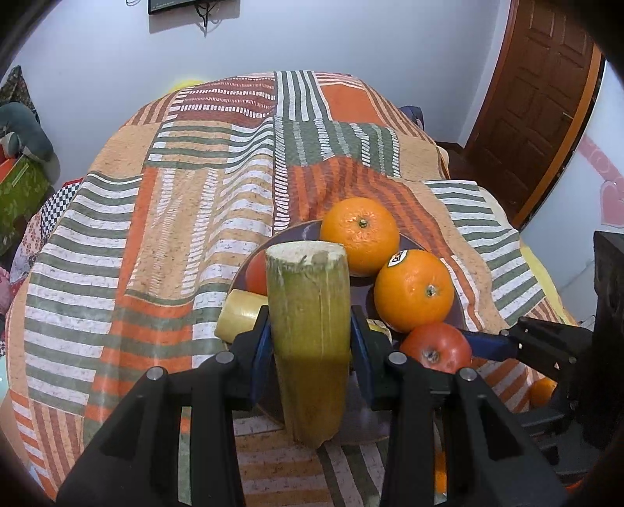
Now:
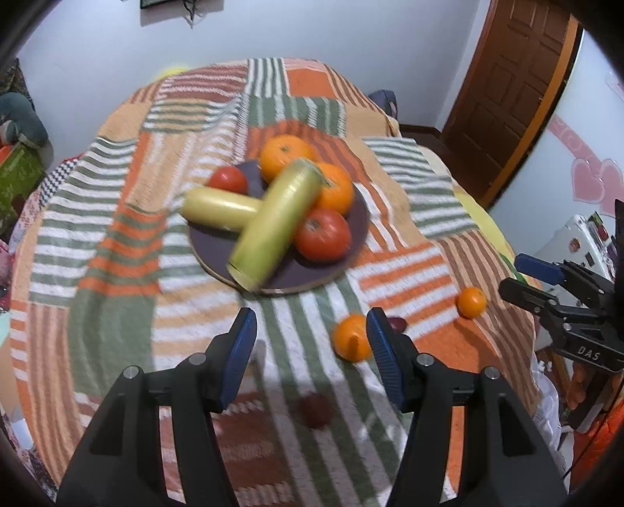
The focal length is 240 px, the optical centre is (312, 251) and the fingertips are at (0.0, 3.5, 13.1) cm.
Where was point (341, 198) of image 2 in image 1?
[443, 304]
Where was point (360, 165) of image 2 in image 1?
[435, 227]
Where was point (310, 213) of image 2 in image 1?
[420, 338]
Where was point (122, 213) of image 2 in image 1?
[125, 306]
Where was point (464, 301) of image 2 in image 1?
[536, 392]
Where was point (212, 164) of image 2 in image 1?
[247, 230]
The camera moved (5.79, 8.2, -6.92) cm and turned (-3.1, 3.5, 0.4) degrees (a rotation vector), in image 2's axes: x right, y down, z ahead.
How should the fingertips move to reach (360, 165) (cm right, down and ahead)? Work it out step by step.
Match in image 1: (435, 227)
Lens distortion: too large to triangulate
Depth: about 32.1 cm
Right of the camera: about 6.8 cm
Down from the camera: about -12.3 cm
From the fingertips = (right, down, depth) - fingertips = (6.8, -12.3, 32.1) - (0.0, 3.5, 13.1) = (6.8, -15.8, 19.0) cm
Would closing now pinch that exact spot? no
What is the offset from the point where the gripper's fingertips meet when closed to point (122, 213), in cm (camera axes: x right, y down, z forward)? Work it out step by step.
Match in image 1: (125, 306)
Lens distortion: too large to triangulate
Depth: about 21.0 cm
Right of the camera: about -22.0 cm
Down from the camera: about -4.4 cm
From the fingertips = (right, down, depth) - fingertips = (-22.0, -4.4, 21.0) - (0.0, 3.5, 13.1) = (-22.0, -7.9, 7.9) cm
Would closing now pinch that exact spot? no
